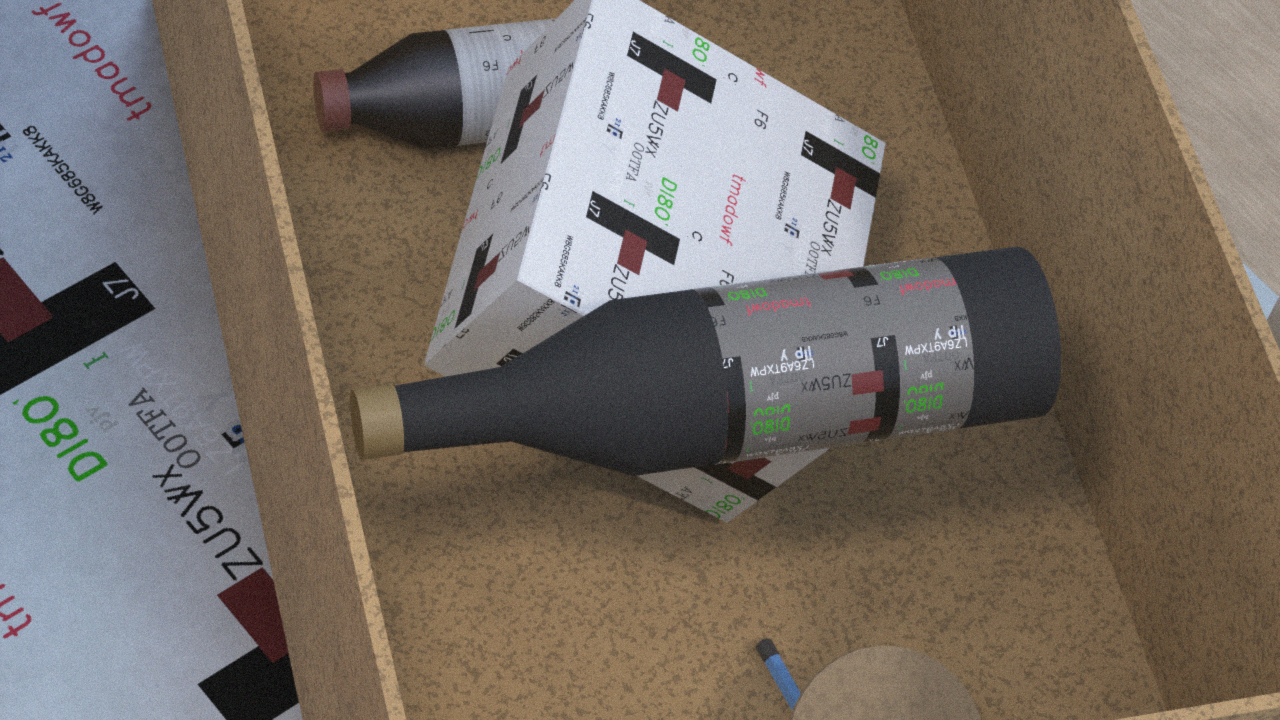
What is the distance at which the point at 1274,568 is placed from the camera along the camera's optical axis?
4.326 ft

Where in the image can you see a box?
(647, 199)

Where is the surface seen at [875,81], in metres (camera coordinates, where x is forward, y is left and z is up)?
(1.642, -0.124, 0.147)

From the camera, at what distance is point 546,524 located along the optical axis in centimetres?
146.0

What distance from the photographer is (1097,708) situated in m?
1.45

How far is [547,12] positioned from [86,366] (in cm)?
32.5

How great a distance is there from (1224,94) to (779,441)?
66.13 inches

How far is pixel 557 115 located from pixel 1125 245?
0.874 feet

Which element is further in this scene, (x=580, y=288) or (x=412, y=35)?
(x=412, y=35)

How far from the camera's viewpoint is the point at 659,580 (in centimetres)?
145.1

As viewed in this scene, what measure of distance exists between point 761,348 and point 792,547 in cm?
18.7

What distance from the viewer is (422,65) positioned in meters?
1.53

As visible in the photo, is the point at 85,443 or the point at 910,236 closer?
the point at 85,443

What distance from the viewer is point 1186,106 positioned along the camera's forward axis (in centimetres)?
289.6

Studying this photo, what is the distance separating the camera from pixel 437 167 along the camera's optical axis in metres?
1.57

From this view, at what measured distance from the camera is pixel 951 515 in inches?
58.82

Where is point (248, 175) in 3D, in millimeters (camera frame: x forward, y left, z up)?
(1335, 167, 79)

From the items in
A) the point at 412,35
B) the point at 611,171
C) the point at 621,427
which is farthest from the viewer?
the point at 412,35
